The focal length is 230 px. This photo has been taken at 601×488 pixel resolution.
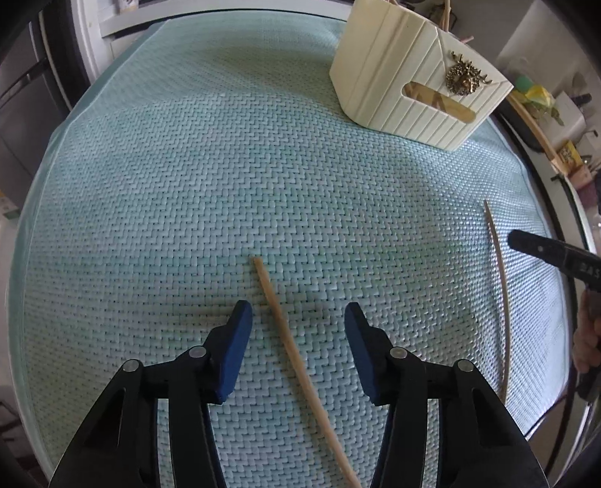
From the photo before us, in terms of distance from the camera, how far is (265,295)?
12.9cm

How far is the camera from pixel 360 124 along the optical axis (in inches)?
7.86

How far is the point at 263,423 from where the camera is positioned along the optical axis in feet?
0.33

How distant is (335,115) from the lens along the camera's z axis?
201 mm

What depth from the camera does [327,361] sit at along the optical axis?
121mm

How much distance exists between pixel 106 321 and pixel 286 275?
0.389 feet

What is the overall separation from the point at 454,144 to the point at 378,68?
0.13 m

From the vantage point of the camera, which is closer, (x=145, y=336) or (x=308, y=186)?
(x=145, y=336)

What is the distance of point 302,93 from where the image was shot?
0.670 feet

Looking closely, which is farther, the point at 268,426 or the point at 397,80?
the point at 397,80

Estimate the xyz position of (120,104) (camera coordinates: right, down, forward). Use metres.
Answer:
(-0.191, -0.151, 0.160)

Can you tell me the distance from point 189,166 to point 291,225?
87mm

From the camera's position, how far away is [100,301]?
0.10 metres

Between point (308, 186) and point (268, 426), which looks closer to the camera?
point (268, 426)

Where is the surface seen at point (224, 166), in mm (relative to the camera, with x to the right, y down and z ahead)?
(-53, -55, 154)

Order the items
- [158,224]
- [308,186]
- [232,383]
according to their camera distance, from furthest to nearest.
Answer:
[308,186]
[158,224]
[232,383]

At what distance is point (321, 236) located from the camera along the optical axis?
0.491 ft

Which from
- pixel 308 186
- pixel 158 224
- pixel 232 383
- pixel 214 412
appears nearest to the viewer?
pixel 232 383

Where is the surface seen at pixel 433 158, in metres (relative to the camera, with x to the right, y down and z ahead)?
(0.145, -0.093, 0.214)

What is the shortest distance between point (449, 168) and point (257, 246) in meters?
0.23

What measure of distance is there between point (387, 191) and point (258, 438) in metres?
0.20

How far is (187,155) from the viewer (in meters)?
0.15

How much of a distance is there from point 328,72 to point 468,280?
28.1 cm
